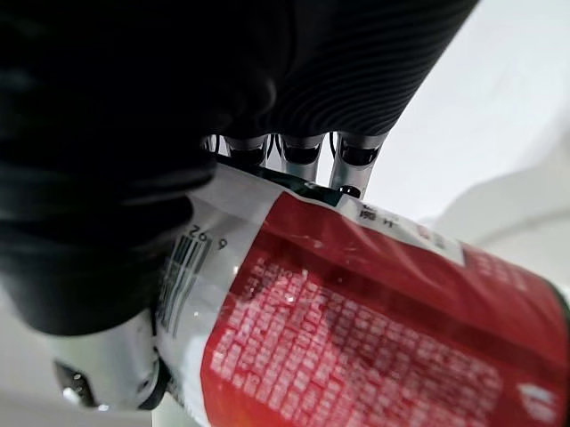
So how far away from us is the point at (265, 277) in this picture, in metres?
Around 0.068 m.

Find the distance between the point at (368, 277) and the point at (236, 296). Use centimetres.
Around 3.3 cm.

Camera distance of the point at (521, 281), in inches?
Around 2.6 in.

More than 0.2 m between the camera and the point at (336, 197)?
Nope.

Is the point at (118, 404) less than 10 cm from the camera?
Yep.

